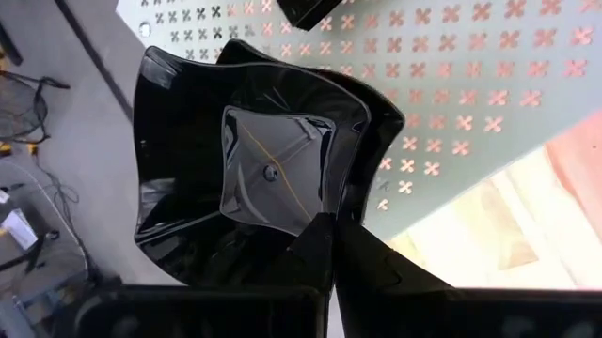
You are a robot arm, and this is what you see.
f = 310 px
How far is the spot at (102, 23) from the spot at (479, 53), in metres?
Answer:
2.06
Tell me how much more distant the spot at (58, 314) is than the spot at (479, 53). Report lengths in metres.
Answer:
2.02
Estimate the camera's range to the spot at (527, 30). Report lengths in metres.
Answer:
0.12
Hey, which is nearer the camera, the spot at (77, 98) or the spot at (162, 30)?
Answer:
spot at (162, 30)
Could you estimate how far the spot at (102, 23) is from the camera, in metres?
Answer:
1.64
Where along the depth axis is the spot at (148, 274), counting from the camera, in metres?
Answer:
2.12
